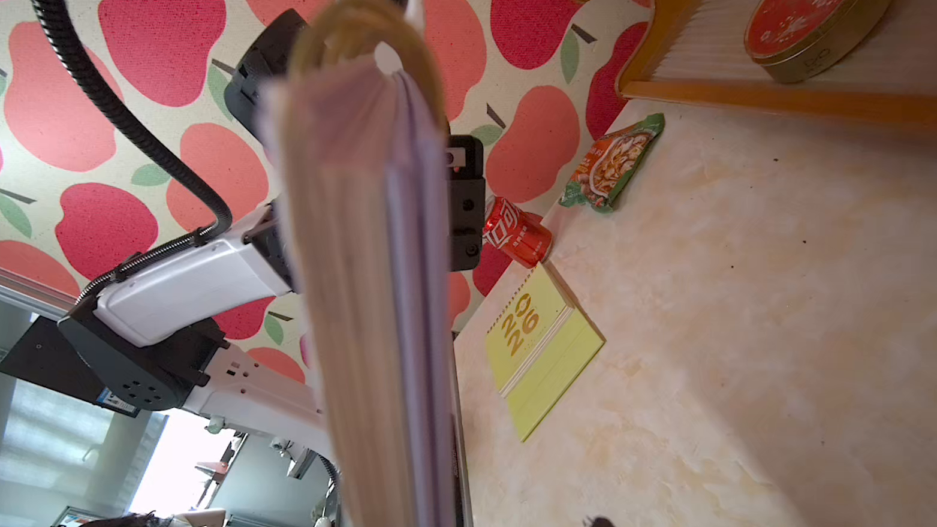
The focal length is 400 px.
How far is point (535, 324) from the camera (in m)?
0.554
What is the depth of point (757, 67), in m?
0.414
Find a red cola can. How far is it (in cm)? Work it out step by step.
Position in the image: (517, 235)
Opposite edges: (503, 251), (526, 212)
Apparent span = √((526 - 503)² + (251 - 212)²) = 45 px
Physical span ≈ 6.4 cm
Depth = focal length · physical span / apparent span = 400 · 6.4 / 45 = 56.9 cm
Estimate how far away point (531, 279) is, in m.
0.616
